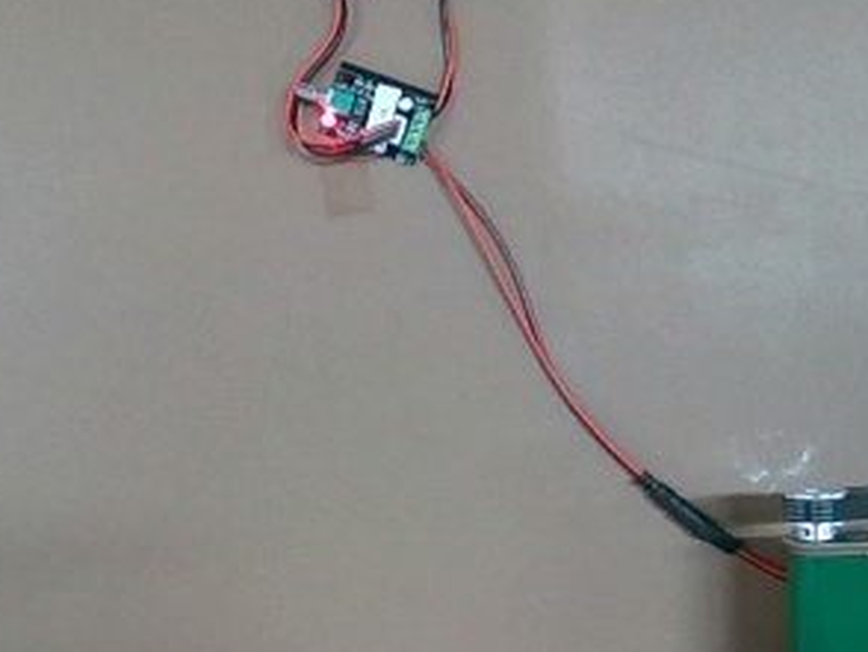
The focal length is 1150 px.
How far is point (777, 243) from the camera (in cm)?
54.8
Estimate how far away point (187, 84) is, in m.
0.55
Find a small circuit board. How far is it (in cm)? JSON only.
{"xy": [364, 98], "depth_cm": 53.7}
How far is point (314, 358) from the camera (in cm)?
56.0
